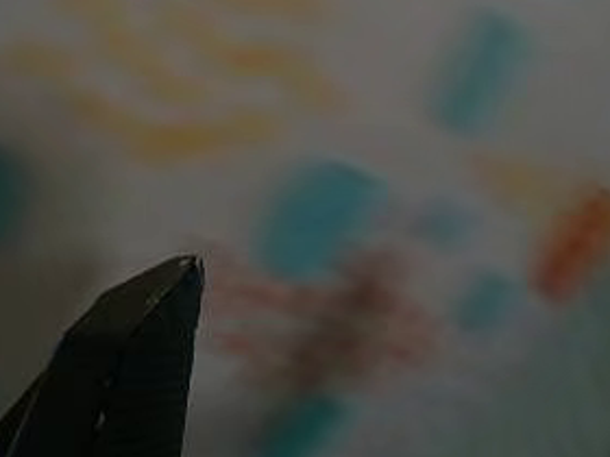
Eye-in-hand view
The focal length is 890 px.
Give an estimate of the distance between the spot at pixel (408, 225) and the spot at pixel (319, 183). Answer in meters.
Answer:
0.031 m
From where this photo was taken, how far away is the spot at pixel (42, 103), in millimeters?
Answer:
173 mm
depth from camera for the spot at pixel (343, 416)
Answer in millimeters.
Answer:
256 mm
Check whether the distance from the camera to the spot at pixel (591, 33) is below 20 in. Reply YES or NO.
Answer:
YES
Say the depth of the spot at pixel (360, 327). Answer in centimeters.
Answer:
23.9 cm
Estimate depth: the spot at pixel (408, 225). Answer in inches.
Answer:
8.9 in
